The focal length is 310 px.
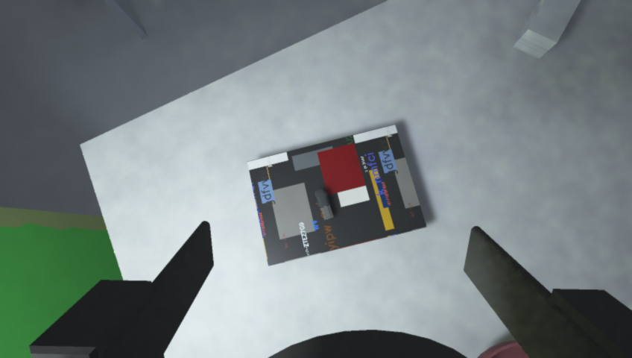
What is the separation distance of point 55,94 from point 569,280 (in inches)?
80.24

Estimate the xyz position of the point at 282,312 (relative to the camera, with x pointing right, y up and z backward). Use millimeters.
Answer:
(-42, -166, -384)

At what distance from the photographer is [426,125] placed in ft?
1.369

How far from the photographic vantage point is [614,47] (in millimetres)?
421

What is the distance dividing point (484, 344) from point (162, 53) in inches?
67.48

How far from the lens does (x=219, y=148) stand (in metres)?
0.431

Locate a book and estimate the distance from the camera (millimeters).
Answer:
[351,186], 385 millimeters

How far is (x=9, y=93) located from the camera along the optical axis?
154.1 centimetres

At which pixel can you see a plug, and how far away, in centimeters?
(324, 203), 37.0 centimeters

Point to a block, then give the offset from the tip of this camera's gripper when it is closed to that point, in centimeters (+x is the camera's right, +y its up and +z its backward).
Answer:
[545, 26], offset (28.4, 22.4, -26.2)

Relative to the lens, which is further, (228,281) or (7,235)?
(7,235)

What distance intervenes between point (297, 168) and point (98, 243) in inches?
22.78

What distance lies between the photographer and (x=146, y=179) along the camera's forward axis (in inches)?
16.90

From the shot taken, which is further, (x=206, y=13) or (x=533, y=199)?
(x=206, y=13)

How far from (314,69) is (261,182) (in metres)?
0.182

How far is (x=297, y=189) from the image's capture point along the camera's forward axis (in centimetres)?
38.9

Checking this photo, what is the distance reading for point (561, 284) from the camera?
0.369m

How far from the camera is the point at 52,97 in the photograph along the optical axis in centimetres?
152.1

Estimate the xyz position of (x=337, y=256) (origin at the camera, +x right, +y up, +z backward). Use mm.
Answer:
(27, -99, -393)
